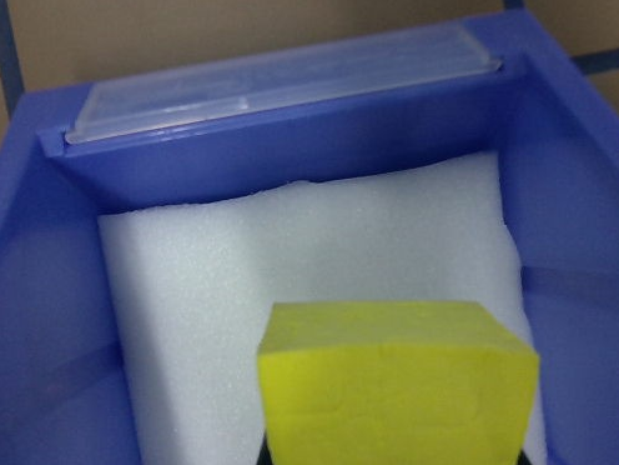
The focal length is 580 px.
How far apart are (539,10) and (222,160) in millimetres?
160

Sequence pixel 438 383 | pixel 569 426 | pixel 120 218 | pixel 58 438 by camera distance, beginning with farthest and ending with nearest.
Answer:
pixel 120 218 → pixel 569 426 → pixel 58 438 → pixel 438 383

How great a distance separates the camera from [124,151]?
212 millimetres

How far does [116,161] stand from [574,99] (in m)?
0.160

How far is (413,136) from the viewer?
0.749ft

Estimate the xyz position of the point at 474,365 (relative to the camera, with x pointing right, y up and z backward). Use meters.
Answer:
(0.036, -0.029, -0.124)

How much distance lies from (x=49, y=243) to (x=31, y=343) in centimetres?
3.8

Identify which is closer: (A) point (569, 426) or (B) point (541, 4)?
(A) point (569, 426)

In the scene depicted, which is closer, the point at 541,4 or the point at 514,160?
the point at 514,160

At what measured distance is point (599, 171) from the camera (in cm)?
16.7

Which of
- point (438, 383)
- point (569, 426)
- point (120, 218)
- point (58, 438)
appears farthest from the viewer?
point (120, 218)

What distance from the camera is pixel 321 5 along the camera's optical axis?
0.264 meters

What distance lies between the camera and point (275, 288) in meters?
0.243

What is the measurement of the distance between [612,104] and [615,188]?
12.3cm

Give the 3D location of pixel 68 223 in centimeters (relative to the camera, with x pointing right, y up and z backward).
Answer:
(-9.0, 0.3, -22.2)

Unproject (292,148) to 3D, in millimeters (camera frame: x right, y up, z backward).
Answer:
(-6, 33, -225)

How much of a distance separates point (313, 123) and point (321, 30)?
0.075m

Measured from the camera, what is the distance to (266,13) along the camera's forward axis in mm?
265

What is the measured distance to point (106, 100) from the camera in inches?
8.66

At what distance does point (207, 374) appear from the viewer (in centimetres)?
24.2

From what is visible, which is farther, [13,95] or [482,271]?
[13,95]

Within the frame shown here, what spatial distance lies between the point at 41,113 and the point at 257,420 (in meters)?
0.146

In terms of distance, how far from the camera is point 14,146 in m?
0.208
